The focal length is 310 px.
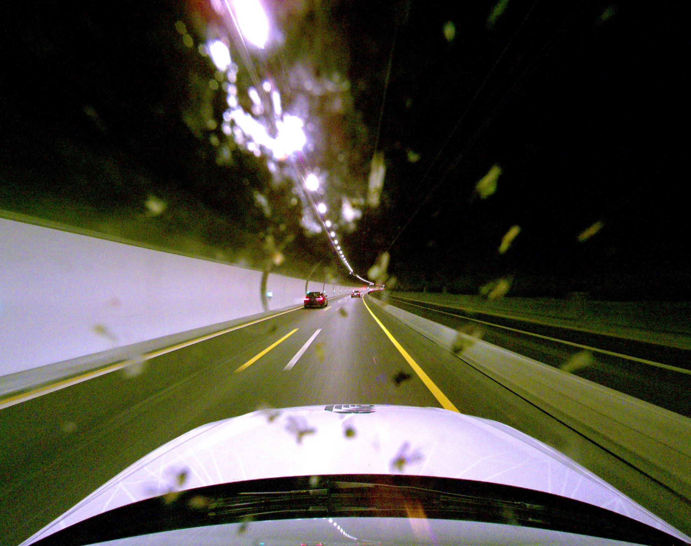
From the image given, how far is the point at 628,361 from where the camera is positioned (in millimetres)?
5943

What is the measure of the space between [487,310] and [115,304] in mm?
18685

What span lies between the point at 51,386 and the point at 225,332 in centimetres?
668

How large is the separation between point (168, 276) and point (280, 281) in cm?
1704

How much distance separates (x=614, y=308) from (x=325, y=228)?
20.8m

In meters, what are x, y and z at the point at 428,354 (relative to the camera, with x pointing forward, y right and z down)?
(7.03, 1.93, 1.89)

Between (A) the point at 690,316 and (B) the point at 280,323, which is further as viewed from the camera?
(B) the point at 280,323

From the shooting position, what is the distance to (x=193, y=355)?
295 inches

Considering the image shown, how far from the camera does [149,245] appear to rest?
400 inches

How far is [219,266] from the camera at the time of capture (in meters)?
15.6

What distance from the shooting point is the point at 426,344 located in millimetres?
8290

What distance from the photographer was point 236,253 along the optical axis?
17.2 metres

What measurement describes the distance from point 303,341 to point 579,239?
1220cm

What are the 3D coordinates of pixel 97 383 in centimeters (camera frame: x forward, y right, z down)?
(526, -436, 193)

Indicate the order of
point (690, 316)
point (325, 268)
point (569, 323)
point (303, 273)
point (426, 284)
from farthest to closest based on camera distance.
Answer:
point (325, 268) > point (426, 284) > point (303, 273) > point (569, 323) > point (690, 316)

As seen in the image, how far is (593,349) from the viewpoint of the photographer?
7.24 m

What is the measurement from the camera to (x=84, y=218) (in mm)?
7516

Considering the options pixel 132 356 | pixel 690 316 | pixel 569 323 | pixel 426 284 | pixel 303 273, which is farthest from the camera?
pixel 426 284

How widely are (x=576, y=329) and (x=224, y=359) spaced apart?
11.5 metres

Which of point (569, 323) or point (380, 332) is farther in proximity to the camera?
point (569, 323)

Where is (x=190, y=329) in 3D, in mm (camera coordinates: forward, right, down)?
(12500, -6456, 2324)

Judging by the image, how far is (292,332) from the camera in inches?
443
